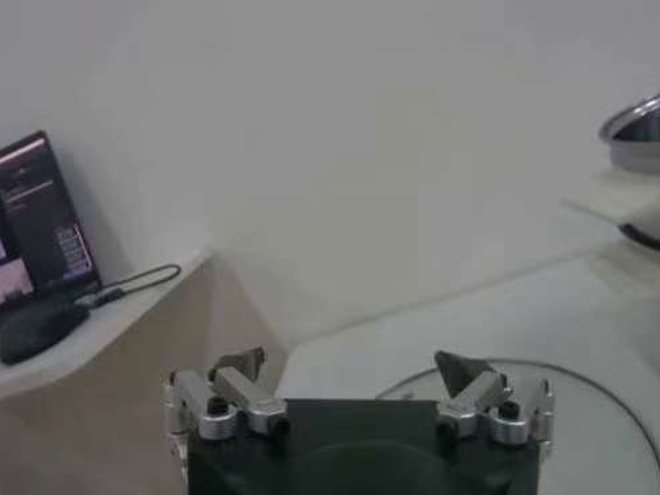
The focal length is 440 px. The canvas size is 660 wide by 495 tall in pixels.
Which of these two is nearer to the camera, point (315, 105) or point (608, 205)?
point (608, 205)

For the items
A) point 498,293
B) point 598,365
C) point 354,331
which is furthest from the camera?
point 354,331

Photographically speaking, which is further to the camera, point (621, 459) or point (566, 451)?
point (566, 451)

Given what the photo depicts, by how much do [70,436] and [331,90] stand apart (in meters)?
0.784

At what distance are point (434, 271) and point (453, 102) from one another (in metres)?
0.236

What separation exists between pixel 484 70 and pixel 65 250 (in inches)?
26.28

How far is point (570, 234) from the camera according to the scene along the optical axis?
613mm

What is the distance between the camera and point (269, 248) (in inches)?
27.03

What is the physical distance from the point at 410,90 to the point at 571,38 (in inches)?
8.05

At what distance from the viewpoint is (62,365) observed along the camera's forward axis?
15.79 inches

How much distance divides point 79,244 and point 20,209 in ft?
0.379

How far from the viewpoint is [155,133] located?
0.667m

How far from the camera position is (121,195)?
70.0 cm

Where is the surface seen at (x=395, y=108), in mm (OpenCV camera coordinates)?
(89, -189, 606)

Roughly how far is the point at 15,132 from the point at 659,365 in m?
0.895

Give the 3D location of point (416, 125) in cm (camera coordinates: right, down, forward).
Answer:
(11.7, -16.6, 60.7)

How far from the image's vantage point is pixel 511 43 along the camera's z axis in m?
0.563

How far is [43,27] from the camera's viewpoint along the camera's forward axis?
2.135ft

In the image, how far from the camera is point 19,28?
657mm

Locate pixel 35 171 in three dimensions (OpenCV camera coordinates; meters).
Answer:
(-0.455, -0.117, 0.684)

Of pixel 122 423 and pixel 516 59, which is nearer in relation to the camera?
pixel 516 59

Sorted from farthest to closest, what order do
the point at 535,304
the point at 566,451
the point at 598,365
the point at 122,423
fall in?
the point at 122,423 > the point at 535,304 > the point at 598,365 > the point at 566,451

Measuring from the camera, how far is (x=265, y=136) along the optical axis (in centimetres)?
64.3
